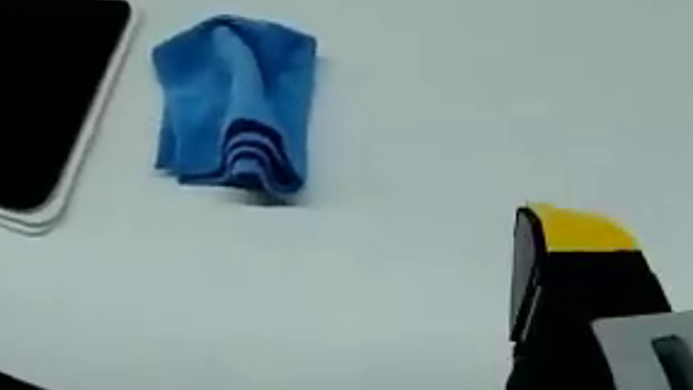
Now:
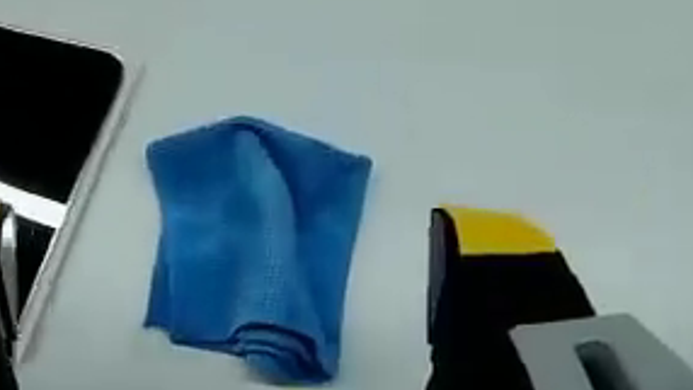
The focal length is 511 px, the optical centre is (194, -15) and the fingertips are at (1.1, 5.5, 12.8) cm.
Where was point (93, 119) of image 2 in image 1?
[106, 50]
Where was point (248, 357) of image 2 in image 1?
[236, 184]
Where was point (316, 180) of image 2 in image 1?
[275, 52]
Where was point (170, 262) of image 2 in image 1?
[173, 125]
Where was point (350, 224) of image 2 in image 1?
[305, 85]
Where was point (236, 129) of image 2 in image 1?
[214, 25]
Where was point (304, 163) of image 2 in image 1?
[265, 40]
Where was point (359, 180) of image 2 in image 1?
[308, 52]
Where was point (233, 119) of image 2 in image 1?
[212, 19]
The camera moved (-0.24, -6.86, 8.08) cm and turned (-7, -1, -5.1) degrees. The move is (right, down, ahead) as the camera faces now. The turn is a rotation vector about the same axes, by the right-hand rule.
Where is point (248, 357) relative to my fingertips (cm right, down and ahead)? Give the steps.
Same point in image 1: (236, 184)
Lens distortion: too large to triangulate
Estimated depth: about 13.5 cm
Right of the camera: about 1.8 cm
Down from the camera: about 12.3 cm
From the fingertips = (right, down, depth) - fingertips = (1.8, 12.3, 13.5) - (1.1, 5.5, 12.8) = (0.7, 6.8, 0.7) cm
Between the fingers? no
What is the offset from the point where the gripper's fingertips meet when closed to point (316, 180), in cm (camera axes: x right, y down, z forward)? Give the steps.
Same point in image 1: (275, 52)
Lens distortion: too large to triangulate
Estimated depth: about 18.3 cm
Right of the camera: about 4.7 cm
Down from the camera: about 7.5 cm
From the fingertips = (right, down, depth) - fingertips = (4.7, 7.5, 18.3) - (1.1, 5.5, 12.8) = (3.6, 2.0, 5.5) cm
Between the fingers? no
